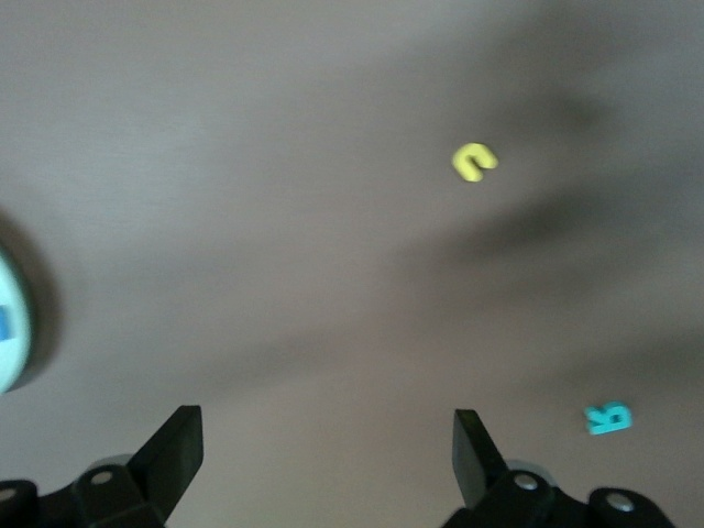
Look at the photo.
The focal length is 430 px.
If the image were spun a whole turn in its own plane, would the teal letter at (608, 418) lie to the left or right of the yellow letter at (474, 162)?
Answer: right
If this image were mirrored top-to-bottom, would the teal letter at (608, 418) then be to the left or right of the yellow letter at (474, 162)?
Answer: right
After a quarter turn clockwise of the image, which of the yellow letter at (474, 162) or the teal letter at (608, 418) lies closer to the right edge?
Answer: the yellow letter
